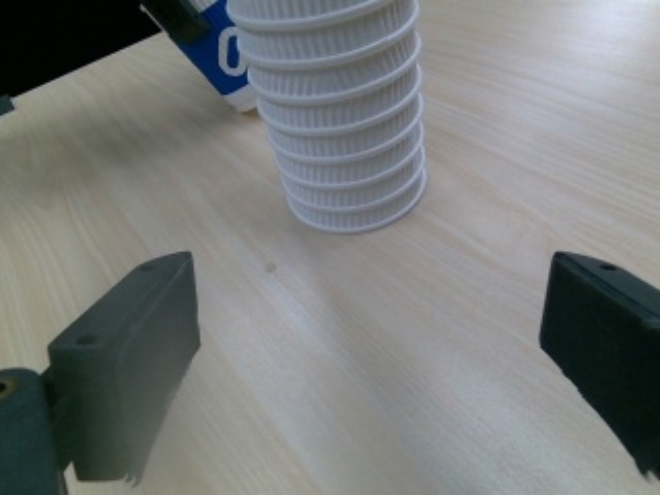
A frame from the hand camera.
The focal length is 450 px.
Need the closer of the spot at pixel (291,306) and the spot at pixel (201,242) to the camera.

the spot at pixel (291,306)

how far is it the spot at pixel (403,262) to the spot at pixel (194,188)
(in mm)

148 mm

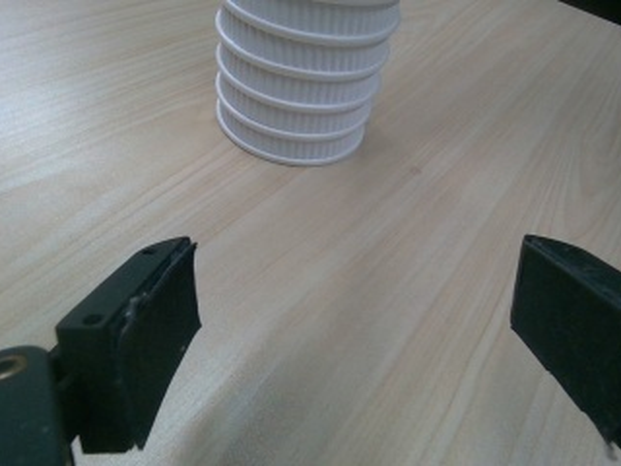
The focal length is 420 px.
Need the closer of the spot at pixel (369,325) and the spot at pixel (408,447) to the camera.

the spot at pixel (408,447)

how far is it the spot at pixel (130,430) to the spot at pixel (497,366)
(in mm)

127 mm

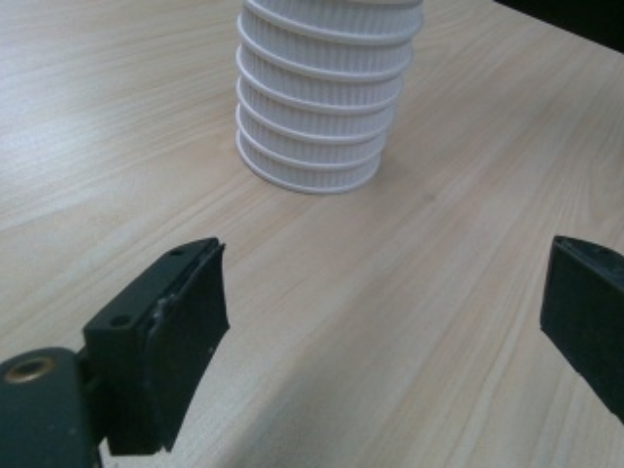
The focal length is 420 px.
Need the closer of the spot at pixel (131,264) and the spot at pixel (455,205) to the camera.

the spot at pixel (131,264)

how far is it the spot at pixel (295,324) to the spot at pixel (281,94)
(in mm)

92 mm

